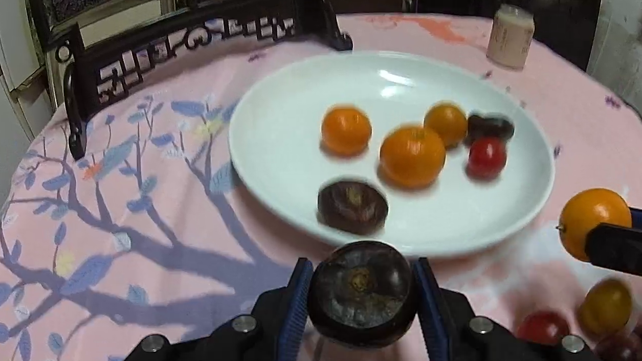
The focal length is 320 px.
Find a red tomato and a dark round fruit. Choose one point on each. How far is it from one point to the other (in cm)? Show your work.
Red tomato: at (487, 152), depth ~ 21.8 cm
Dark round fruit: at (354, 207), depth ~ 17.5 cm
Difference in the image plane ~ 10.4 cm
Depth difference = 21.8 - 17.5 = 4.3 cm
Total distance = sqrt(difference in the image plane**2 + depth difference**2) = sqrt(10.4**2 + 4.3**2) = 11.3 cm
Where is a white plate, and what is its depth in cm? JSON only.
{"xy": [459, 217], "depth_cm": 20.4}
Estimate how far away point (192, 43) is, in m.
0.344
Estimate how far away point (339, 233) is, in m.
0.152
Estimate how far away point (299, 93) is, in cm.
28.9
